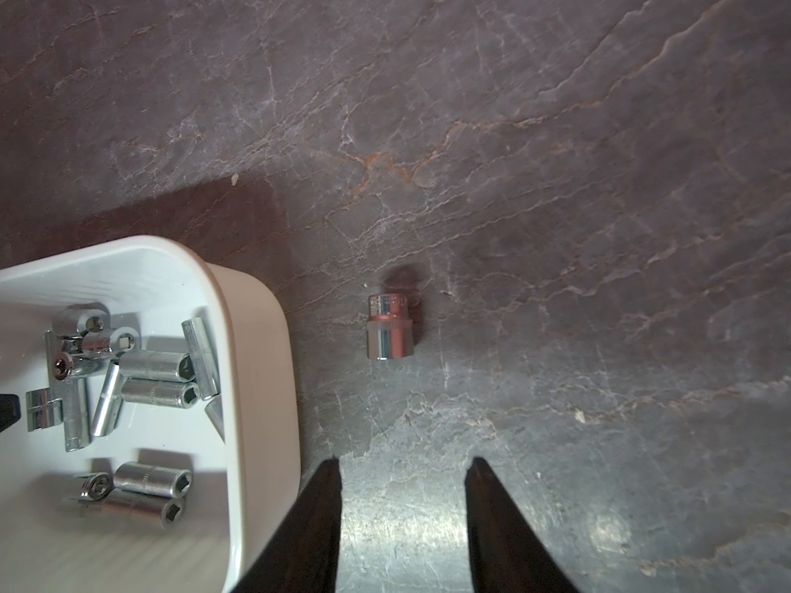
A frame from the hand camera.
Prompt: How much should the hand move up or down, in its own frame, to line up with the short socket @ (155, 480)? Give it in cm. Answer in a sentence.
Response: It's 10.2 centimetres down in the gripper's frame.

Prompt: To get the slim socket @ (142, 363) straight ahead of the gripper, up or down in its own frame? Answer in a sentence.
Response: It's down in the gripper's frame.

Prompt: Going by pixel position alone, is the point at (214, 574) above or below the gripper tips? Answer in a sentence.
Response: The point at (214, 574) appears below the gripper tips in the photo.

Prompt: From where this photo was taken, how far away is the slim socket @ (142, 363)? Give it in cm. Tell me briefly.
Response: 21.1 centimetres.

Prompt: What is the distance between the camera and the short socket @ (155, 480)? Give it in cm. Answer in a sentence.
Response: That's 20.6 centimetres.

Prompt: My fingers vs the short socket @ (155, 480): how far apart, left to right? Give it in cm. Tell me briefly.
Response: Should be 15.2 centimetres left.

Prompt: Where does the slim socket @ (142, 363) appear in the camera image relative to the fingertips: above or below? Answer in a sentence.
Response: In the camera image, the slim socket @ (142, 363) is above the fingertips.

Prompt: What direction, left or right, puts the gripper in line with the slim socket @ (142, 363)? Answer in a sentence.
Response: I'm going with left.

